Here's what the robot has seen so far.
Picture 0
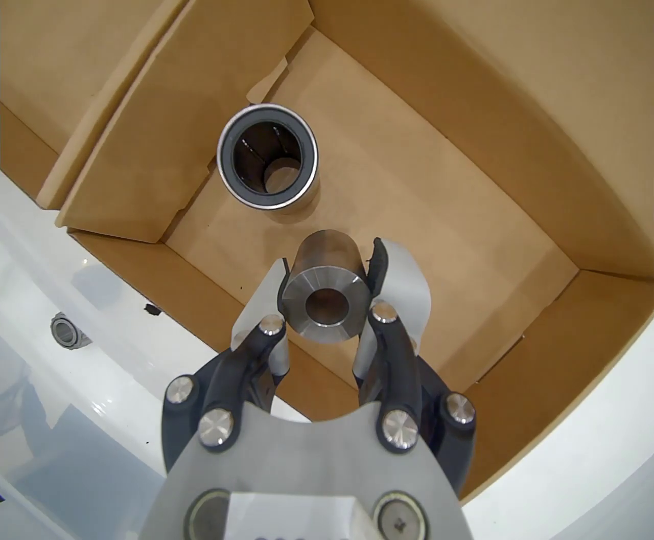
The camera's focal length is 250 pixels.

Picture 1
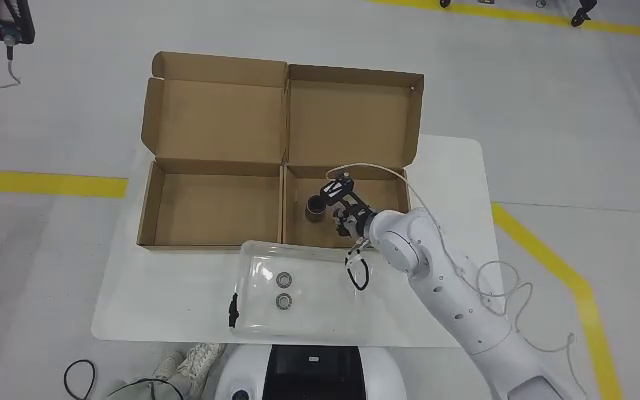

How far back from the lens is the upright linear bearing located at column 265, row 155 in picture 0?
About 0.161 m
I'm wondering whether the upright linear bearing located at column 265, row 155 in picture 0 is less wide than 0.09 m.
Yes
